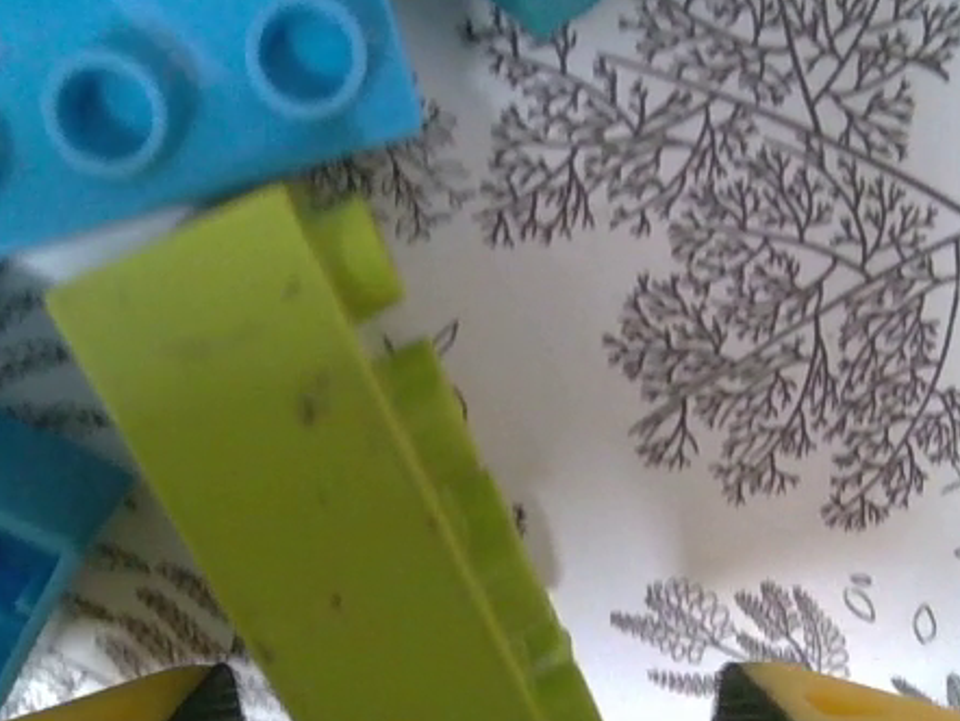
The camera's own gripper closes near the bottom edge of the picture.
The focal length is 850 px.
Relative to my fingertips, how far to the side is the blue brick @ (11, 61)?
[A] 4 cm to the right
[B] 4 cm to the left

B

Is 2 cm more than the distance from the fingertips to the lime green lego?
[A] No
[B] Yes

A

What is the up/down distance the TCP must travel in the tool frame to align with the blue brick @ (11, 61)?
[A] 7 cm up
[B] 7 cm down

A

